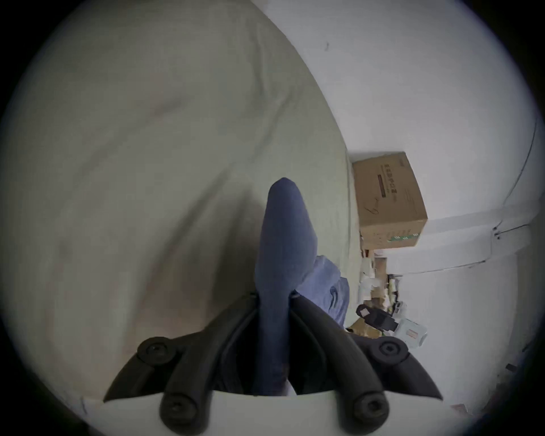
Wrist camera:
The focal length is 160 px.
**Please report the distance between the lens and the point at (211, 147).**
0.113 m.

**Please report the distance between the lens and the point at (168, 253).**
0.081 m.

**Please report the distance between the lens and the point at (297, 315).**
0.072 m.

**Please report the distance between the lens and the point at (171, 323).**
0.072 m.

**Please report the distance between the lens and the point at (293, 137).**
0.247 m.

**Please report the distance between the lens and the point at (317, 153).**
0.347 m.

